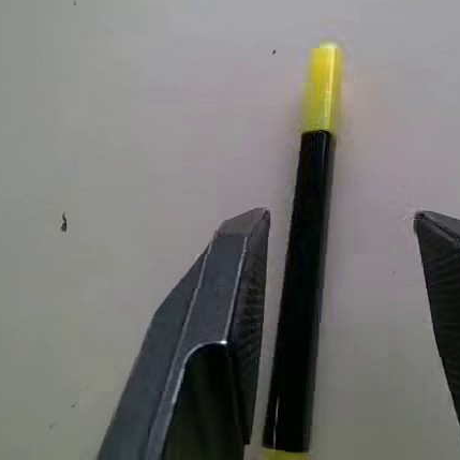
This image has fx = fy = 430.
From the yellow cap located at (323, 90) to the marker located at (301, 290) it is 63 mm.
